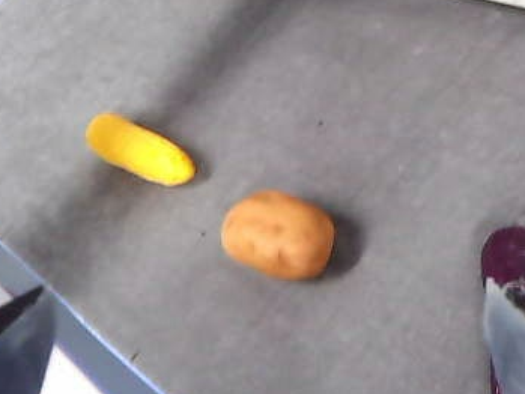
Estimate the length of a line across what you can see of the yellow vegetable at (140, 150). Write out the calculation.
True size ≈ 4.1 cm
Opposite edges: (130, 172), (150, 132)
Size in the image = sqrt((150 - 130)^2 + (172 - 132)^2) = 45 px
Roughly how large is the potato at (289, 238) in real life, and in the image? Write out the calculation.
True size ≈ 8.5 cm
Opposite edges: (227, 212), (329, 256)
Size in the image = sqrt((329 - 227)^2 + (256 - 212)^2) = 111 px
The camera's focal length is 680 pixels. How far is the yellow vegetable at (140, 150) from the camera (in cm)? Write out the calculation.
Depth = focal length * true size / size in the image = 680 * 4.1 / 45 = 62.0 cm
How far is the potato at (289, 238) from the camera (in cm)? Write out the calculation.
Depth = focal length * true size / size in the image = 680 * 8.5 / 111 = 52.1 cm
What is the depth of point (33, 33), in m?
0.83
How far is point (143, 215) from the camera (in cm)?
60.9
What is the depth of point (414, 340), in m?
0.46
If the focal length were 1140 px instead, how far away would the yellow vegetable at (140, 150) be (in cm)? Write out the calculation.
Depth = focal length * true size / size in the image = 1140 * 4.1 / 45 = 103.9 cm
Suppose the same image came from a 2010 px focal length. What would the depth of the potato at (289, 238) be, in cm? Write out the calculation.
Depth = focal length * true size / size in the image = 2010 * 8.5 / 111 = 153.9 cm
